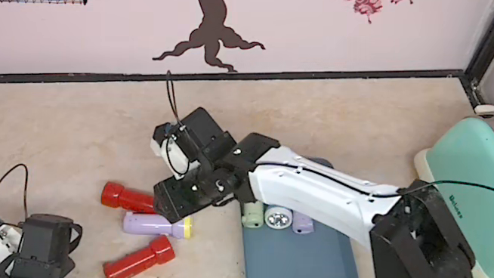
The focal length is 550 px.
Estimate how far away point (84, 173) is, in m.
1.080
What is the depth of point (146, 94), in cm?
121.3
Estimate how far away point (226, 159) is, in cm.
70.7
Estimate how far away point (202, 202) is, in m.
0.820
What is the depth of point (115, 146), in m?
1.117
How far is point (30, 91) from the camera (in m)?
1.224
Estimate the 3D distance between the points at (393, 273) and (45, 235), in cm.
41.3
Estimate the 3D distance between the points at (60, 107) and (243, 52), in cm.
42.4
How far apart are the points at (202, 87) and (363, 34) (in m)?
0.374
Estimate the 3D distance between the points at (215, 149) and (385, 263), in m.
0.282
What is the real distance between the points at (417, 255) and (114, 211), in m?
0.600
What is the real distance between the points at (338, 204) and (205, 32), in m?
0.695
